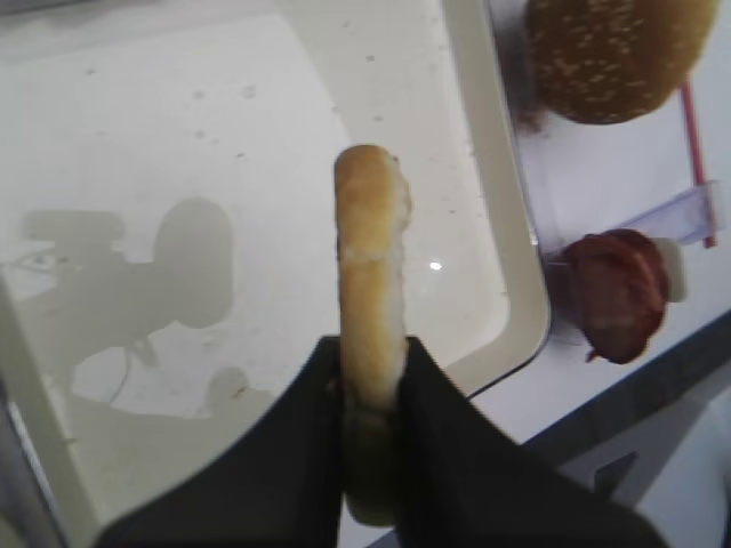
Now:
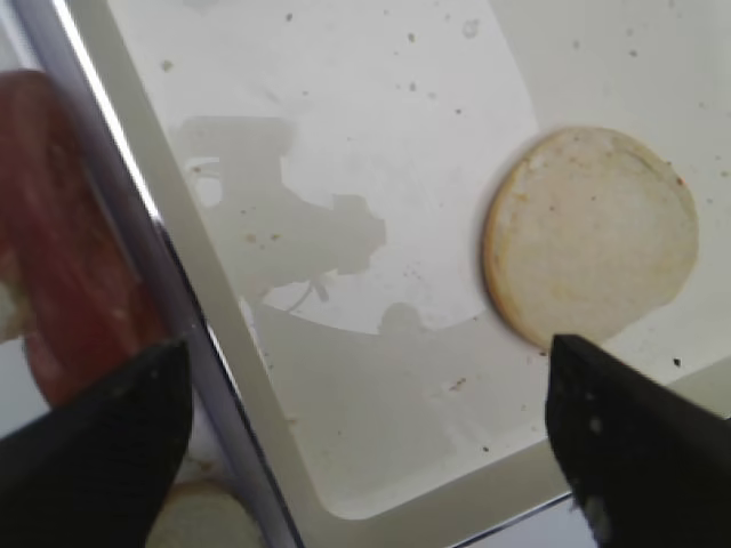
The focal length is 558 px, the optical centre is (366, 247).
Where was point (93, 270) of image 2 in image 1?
out of view
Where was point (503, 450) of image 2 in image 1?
hidden
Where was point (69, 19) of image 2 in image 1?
out of view
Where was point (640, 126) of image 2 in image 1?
hidden
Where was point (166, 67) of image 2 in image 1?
out of view
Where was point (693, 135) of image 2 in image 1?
[423, 181]
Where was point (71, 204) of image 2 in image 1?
out of view
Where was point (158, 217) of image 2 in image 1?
out of view
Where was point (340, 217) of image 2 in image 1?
[129, 242]
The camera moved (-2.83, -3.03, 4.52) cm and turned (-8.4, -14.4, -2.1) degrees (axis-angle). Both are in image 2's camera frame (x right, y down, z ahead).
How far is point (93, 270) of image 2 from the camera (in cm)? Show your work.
In image 1: out of view, so can't triangulate
Depth by eye ~ 13.5 cm
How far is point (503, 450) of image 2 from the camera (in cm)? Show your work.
In image 1: hidden, so can't triangulate
Depth by eye ~ 24.4 cm
